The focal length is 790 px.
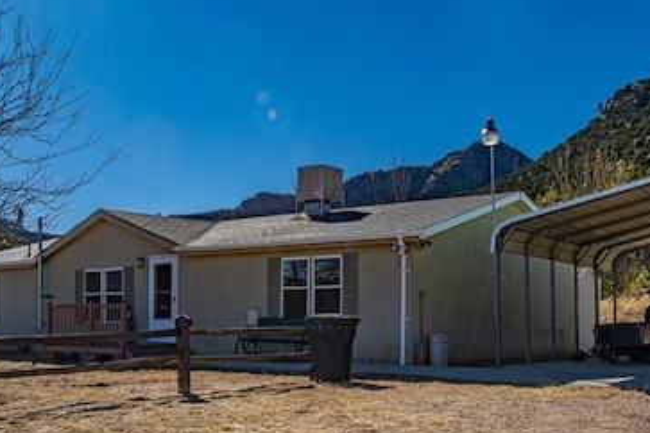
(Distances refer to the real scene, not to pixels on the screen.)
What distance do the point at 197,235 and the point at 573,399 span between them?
11.6 m

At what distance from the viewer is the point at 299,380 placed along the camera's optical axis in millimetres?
11785

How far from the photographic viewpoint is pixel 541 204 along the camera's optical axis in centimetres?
2897

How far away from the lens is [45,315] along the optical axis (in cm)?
2015

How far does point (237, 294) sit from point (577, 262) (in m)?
7.89

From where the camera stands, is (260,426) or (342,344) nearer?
(260,426)

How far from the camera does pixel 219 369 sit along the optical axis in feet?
46.1

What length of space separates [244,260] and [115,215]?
3.79 metres

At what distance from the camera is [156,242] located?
17.9m

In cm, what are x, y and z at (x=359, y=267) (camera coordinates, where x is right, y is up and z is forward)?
(66, -98, 1498)

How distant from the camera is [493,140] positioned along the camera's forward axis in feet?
44.3

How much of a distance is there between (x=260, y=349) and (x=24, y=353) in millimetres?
6987

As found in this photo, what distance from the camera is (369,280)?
14817mm

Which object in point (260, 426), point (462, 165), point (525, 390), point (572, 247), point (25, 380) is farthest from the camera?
point (462, 165)

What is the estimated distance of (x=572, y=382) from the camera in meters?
11.2

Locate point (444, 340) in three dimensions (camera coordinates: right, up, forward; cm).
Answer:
(221, -229, 1426)

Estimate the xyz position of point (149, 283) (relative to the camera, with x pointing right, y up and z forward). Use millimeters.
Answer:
(-3934, -1535, 18224)

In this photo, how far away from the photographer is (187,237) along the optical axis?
61.1 ft

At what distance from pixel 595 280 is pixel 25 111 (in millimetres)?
14802

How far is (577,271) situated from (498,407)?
10.5m

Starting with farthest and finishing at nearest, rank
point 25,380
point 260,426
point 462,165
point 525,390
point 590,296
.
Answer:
point 462,165, point 590,296, point 25,380, point 525,390, point 260,426

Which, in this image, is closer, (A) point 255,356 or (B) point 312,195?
(A) point 255,356

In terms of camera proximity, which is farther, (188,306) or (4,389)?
(188,306)
